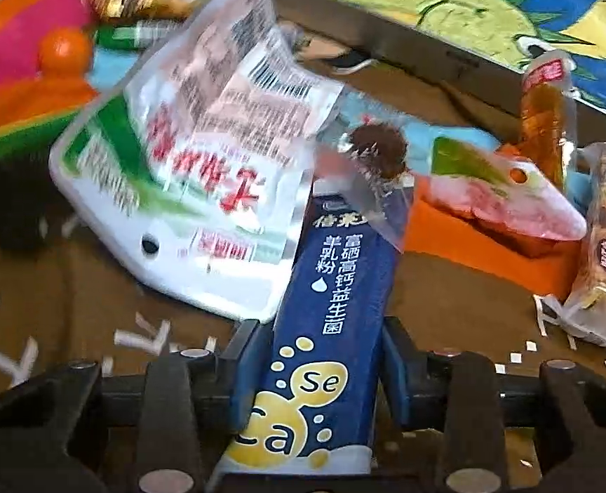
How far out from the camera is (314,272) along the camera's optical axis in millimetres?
153

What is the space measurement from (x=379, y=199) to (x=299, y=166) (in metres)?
0.036

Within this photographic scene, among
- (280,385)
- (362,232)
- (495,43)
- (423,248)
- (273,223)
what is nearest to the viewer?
(280,385)

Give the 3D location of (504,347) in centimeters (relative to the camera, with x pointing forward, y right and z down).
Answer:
(17.4, 7.1, 3.6)

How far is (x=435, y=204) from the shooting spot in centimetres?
22.6

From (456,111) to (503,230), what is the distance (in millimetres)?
121

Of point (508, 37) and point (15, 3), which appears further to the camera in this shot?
point (508, 37)

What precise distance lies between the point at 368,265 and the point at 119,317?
8.0 cm

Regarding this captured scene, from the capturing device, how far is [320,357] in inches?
5.07

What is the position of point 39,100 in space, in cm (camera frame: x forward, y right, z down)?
(22.5, -12.9, -6.8)

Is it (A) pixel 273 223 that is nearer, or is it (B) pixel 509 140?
(A) pixel 273 223

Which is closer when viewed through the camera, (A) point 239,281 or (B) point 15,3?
(A) point 239,281

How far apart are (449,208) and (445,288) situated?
47mm

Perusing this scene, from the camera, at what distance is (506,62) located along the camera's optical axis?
1.200 ft

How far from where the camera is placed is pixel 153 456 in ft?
0.210

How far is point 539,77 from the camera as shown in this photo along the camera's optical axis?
0.238 m

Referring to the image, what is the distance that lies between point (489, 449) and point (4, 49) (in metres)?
0.289

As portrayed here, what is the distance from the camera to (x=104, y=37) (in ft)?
0.949

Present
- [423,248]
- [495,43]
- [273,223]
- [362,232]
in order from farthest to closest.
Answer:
[495,43], [423,248], [273,223], [362,232]

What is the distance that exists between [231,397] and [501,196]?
0.155 meters

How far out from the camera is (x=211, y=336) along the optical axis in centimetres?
16.5

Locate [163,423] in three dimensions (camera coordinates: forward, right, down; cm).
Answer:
(7.3, -2.1, 2.6)

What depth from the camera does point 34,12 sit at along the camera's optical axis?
0.270 m
